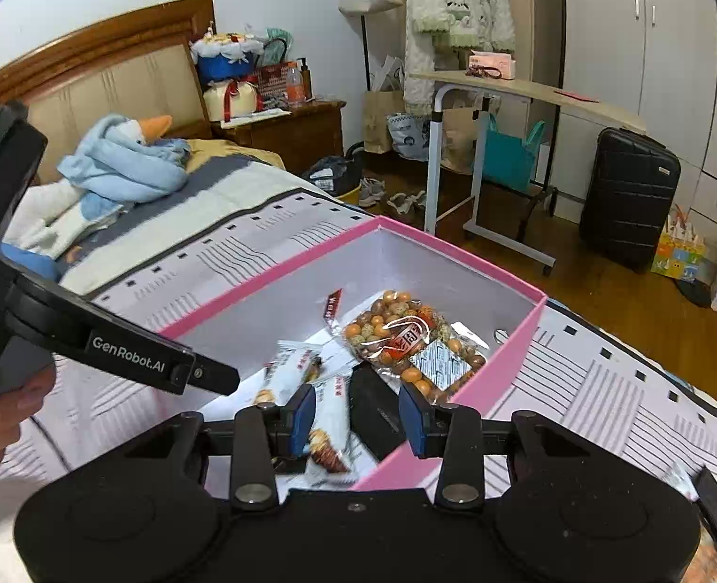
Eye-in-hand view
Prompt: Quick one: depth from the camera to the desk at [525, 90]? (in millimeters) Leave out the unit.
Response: 630

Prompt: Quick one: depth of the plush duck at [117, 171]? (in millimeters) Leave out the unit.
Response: 675

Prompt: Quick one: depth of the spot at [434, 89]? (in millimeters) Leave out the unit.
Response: 1164

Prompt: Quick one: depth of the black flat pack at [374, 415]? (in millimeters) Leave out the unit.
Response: 269

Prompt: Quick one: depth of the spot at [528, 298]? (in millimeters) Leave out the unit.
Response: 276

